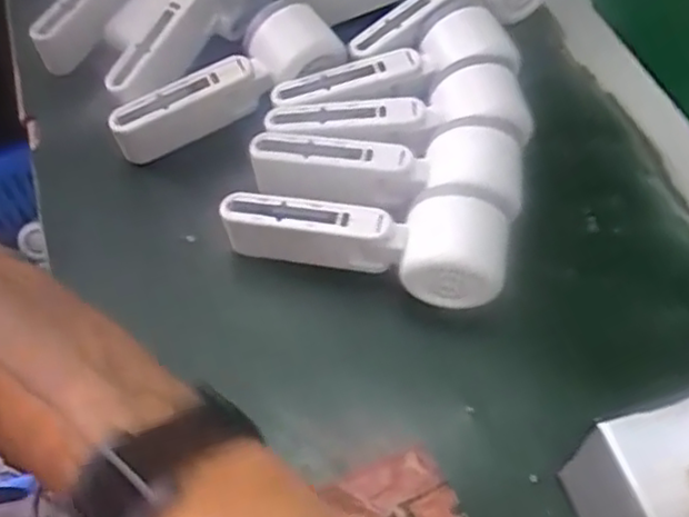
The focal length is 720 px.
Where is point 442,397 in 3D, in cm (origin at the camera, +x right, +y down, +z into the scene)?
(5.5, 7.9, 40.8)

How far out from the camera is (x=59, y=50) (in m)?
0.521

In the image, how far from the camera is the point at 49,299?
0.291 m

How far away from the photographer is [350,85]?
472 millimetres

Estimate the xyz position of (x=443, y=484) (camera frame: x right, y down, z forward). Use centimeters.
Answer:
(4.7, 10.7, 34.1)

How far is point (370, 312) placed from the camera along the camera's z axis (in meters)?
0.437

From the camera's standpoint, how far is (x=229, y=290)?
0.454m

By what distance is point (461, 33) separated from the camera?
49.5 centimetres

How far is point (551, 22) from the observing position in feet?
1.753

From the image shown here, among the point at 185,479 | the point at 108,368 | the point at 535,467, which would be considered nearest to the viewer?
the point at 185,479

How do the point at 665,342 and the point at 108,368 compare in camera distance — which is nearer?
the point at 108,368

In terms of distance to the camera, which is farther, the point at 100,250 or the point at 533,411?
the point at 100,250

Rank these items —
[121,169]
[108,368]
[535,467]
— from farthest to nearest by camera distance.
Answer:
[121,169], [535,467], [108,368]

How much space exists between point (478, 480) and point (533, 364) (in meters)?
0.074

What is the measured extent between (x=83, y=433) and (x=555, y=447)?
25.0 cm

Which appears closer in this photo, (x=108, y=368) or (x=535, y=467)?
(x=108, y=368)

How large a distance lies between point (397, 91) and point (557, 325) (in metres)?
0.179

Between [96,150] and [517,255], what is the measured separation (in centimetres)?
28.8

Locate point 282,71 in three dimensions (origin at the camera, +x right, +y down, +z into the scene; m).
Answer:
(-0.042, -0.126, 0.483)

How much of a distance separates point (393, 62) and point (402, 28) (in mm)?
37

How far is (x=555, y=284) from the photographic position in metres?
0.436

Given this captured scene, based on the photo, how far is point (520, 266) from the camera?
43.7cm

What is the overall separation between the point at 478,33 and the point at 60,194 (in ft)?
0.991
